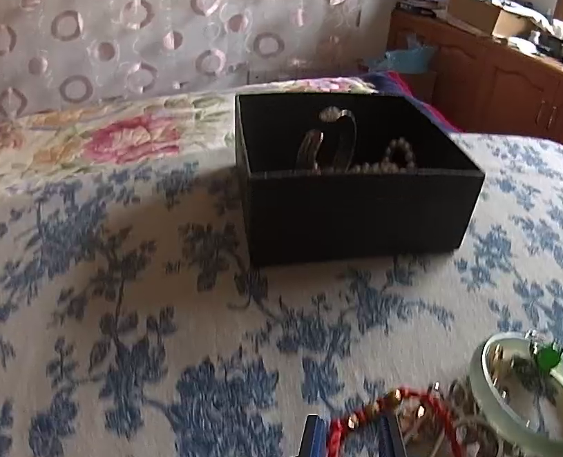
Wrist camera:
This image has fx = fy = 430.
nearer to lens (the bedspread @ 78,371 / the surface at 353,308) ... bedspread @ 78,371
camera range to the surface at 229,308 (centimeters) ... 20.5
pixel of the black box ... 354,199
